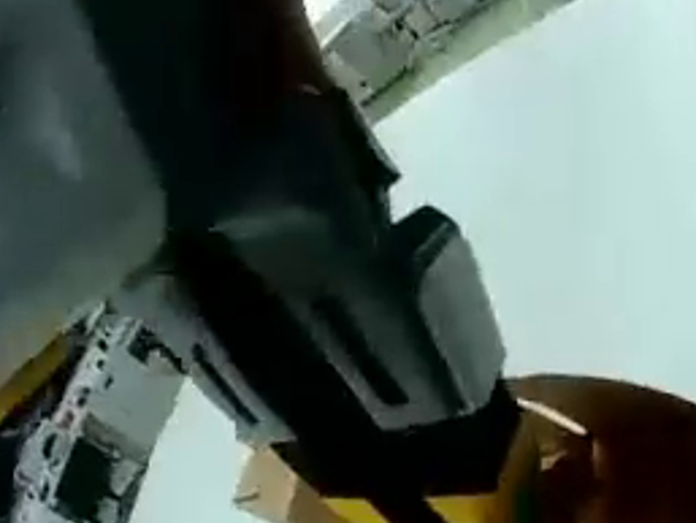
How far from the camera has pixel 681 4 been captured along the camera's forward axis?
1.682 feet

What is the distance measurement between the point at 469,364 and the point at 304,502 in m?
0.282

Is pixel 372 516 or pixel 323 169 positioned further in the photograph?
pixel 372 516

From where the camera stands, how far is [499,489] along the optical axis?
4.75 inches

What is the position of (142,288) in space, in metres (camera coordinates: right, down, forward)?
(-0.050, 0.006, 0.131)

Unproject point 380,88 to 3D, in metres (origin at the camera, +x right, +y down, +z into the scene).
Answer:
(0.230, -1.508, 4.880)

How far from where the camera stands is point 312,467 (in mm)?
147

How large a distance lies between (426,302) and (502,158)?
53.5 cm

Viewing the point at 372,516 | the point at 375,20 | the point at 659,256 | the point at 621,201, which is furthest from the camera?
the point at 375,20

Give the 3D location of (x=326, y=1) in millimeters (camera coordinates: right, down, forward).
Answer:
(-335, -2364, 4939)

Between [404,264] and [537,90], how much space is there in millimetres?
621

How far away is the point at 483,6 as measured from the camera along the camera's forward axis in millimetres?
4328

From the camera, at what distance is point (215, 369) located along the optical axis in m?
0.140

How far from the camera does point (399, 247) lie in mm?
97

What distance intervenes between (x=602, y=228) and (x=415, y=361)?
1.118 feet

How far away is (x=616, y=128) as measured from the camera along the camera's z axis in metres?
0.458

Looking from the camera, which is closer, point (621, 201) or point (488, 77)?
point (621, 201)

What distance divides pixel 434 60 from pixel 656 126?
4165mm

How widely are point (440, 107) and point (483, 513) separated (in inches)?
32.56

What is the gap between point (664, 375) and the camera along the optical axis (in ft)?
0.893

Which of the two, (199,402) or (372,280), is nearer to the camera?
(372,280)

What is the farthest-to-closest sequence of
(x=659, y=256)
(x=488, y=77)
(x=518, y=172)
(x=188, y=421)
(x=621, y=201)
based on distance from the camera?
(x=188, y=421) > (x=488, y=77) > (x=518, y=172) > (x=621, y=201) > (x=659, y=256)

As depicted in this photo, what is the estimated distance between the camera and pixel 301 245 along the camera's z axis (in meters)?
0.095
